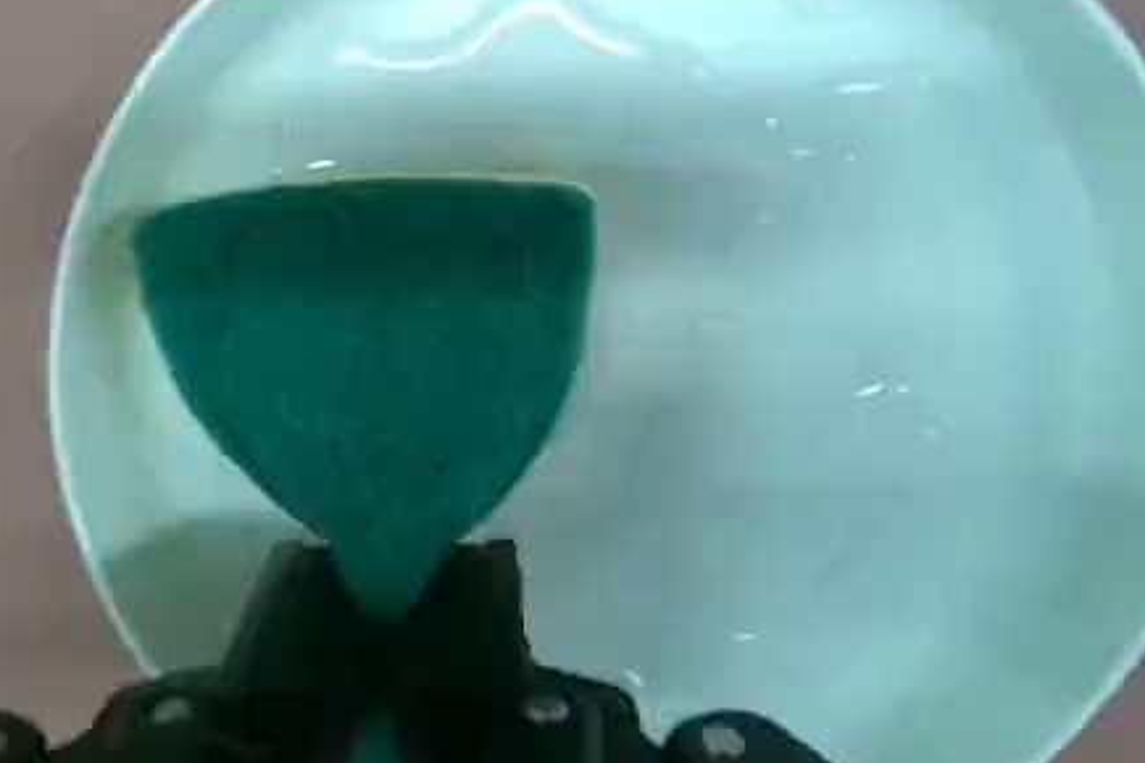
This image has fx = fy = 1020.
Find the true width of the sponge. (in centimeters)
5.0

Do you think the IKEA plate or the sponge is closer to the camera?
sponge

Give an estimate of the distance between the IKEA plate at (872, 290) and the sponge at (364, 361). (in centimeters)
8.9

